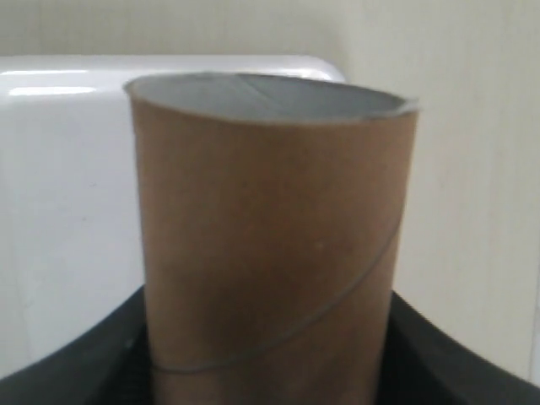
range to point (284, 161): 6.0 cm
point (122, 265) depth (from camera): 19.6 cm
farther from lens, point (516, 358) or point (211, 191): point (516, 358)
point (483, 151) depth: 27.6 cm
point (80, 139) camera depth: 18.2 cm
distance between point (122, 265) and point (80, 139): 6.0 cm
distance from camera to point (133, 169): 19.2 cm
